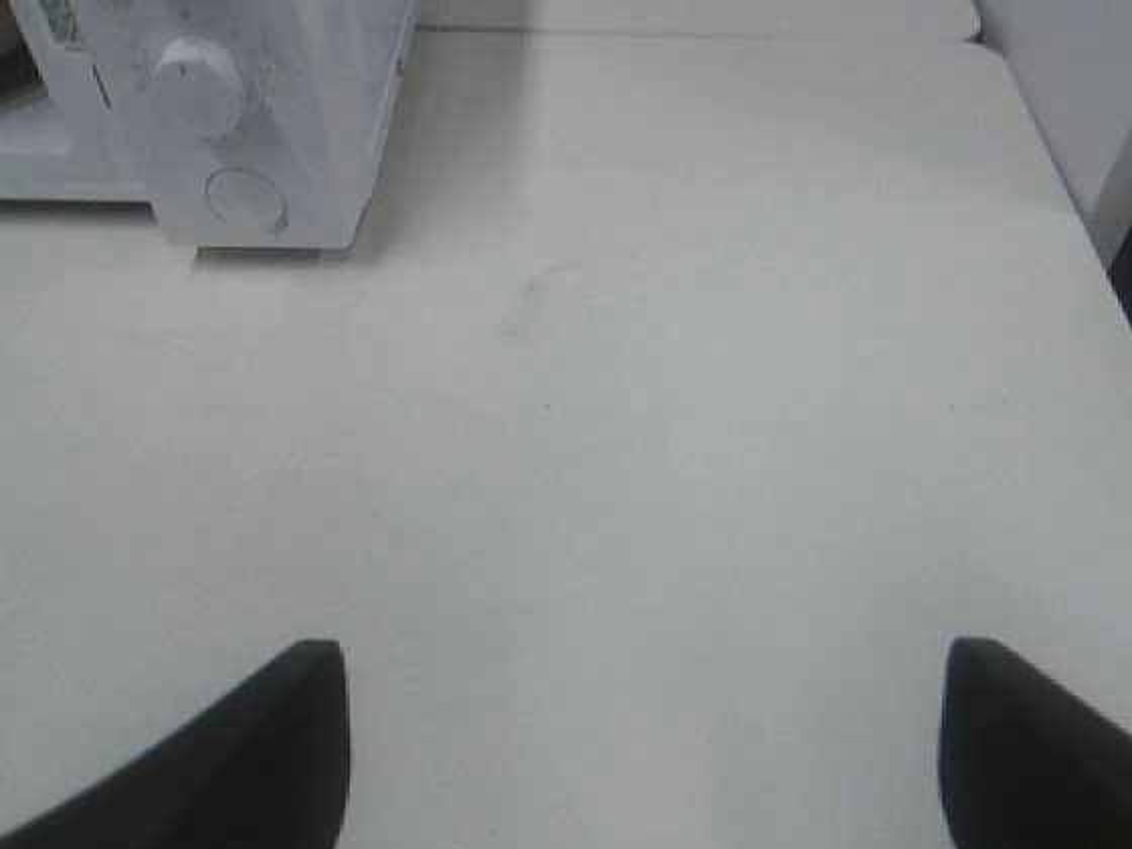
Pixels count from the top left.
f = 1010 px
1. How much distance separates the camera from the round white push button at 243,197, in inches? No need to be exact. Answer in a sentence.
The camera is separated from the round white push button at 243,197 by 19 inches.
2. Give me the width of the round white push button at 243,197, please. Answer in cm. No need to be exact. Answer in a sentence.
The real-world width of the round white push button at 243,197 is close to 4 centimetres.
